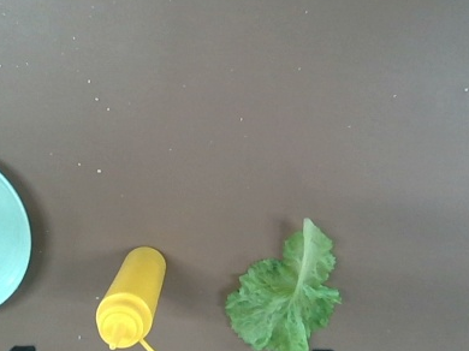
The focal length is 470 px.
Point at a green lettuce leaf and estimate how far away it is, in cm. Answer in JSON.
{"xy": [284, 299], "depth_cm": 50.5}
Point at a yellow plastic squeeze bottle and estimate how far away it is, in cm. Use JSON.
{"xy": [129, 303], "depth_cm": 38.3}
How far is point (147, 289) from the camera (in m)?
0.417
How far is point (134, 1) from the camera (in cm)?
46.8
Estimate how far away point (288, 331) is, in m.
0.518
